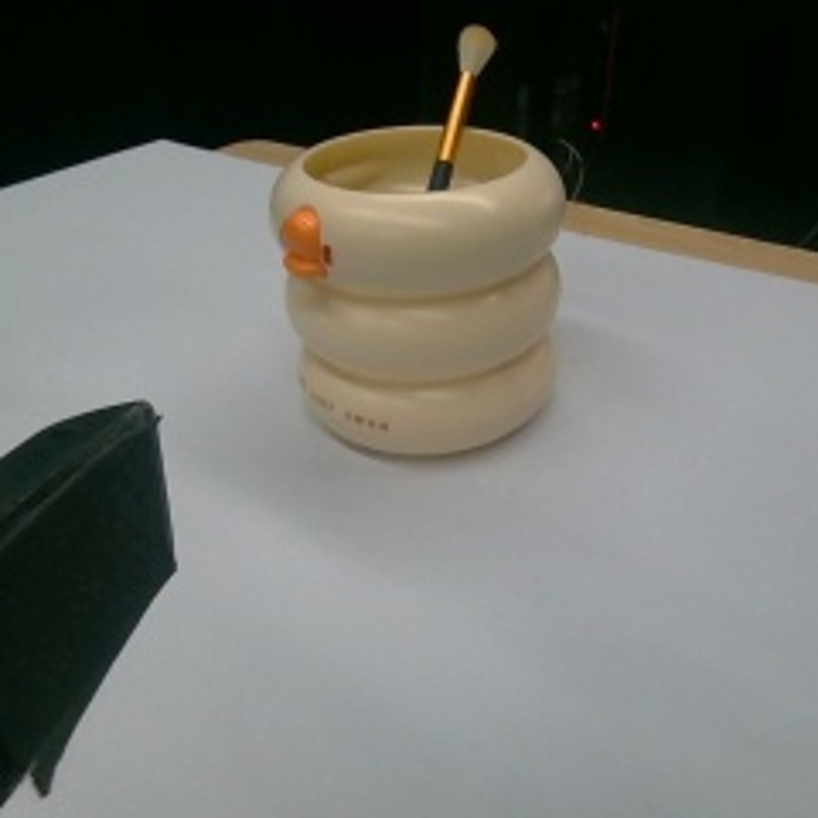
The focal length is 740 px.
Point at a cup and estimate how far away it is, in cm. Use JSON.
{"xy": [424, 281], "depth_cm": 22.8}
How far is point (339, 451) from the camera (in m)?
0.281
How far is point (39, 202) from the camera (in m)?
0.512
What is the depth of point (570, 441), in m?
0.283
